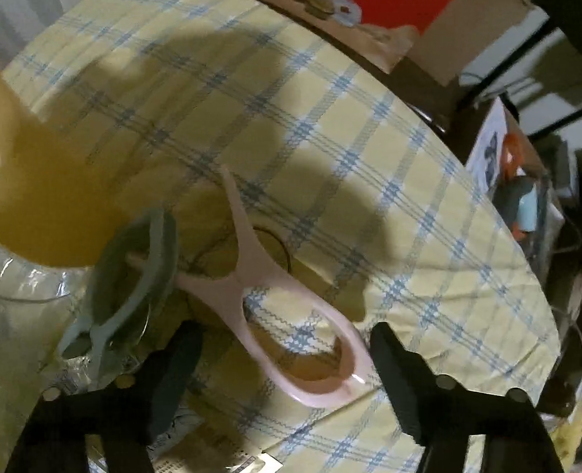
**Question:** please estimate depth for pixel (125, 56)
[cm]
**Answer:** Measured from the camera, pixel (125, 56) is 11.2 cm away.

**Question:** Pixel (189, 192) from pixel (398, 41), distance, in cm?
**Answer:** Between pixel (189, 192) and pixel (398, 41), the distance is 40.5 cm.

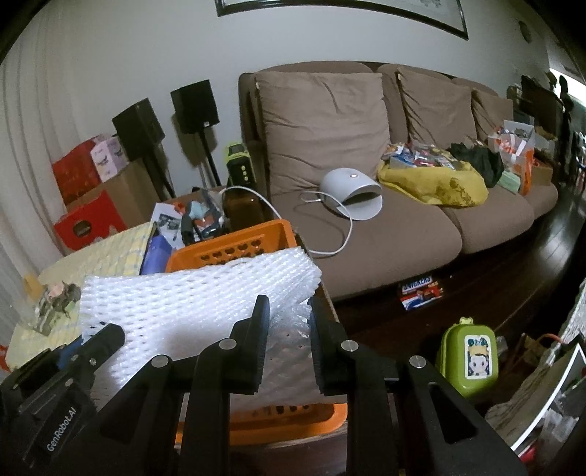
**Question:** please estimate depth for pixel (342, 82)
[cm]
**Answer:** Measured from the camera, pixel (342, 82) is 74.5 cm away.

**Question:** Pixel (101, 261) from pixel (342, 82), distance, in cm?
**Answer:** Between pixel (101, 261) and pixel (342, 82), the distance is 102.3 cm.

